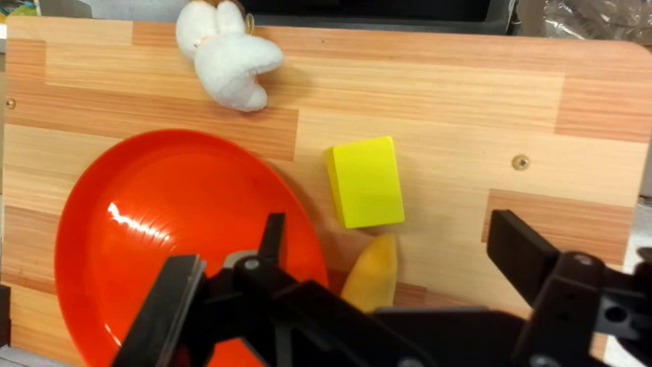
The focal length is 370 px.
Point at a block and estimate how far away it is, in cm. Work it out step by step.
Location: (360, 161)
Endpoints: (358, 141), (370, 226)
Span in the image = √((370 - 358)² + (226 - 141)²) = 86 px
Physical span ≈ 4.6 cm
Depth = focal length × physical span / span in the image = 370 × 4.6 / 86 = 19.8 cm
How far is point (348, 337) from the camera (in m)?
0.078
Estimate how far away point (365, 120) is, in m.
0.217
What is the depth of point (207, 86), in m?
0.195
